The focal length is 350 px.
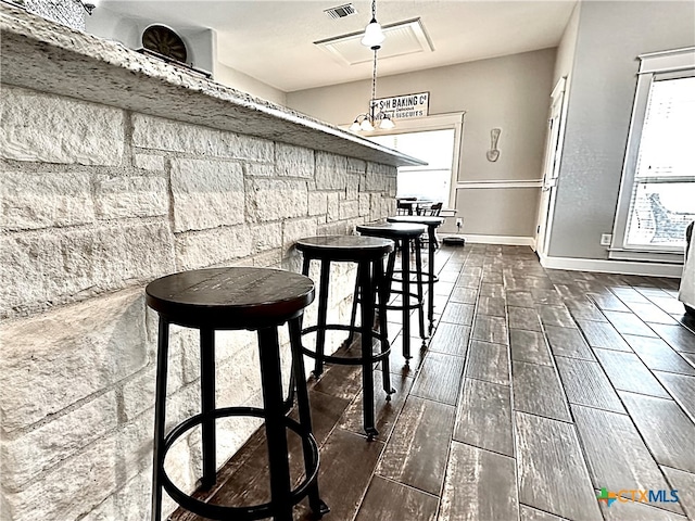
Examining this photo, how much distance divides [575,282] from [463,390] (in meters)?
2.57

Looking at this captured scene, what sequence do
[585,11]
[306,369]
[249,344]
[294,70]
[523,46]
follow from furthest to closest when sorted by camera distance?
[294,70], [523,46], [585,11], [306,369], [249,344]

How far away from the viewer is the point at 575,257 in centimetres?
397

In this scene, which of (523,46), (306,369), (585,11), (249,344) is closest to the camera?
(249,344)

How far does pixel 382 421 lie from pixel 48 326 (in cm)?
110

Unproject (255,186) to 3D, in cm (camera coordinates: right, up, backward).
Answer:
(-32, 26, -119)

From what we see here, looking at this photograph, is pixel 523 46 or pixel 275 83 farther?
pixel 275 83

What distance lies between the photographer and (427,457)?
1.15 meters

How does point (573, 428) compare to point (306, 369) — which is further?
point (306, 369)

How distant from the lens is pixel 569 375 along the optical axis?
169 cm

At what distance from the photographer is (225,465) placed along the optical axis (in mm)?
1109

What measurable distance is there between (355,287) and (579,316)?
1.72 metres

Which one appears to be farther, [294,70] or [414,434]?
[294,70]

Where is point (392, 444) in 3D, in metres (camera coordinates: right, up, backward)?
(0.16, -0.65, -1.21)

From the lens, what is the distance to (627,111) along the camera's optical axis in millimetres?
3586

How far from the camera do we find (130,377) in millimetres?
814

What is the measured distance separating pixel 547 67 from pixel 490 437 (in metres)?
5.85

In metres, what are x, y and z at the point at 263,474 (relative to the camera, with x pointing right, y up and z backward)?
(-0.26, -0.67, -1.07)

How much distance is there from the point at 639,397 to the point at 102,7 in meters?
5.71

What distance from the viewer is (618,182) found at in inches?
146

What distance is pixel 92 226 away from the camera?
0.71 m

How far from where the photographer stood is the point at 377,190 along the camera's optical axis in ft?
8.06

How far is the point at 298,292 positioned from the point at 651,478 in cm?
126
